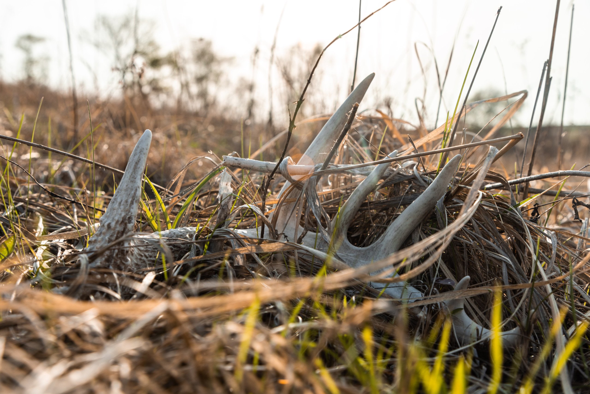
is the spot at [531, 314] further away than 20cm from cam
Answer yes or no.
Yes.

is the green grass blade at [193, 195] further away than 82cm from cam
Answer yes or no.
No.

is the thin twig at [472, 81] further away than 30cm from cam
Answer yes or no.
Yes.

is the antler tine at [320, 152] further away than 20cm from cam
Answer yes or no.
Yes.

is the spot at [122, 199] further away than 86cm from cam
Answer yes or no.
No.

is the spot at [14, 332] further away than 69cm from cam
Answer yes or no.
No.

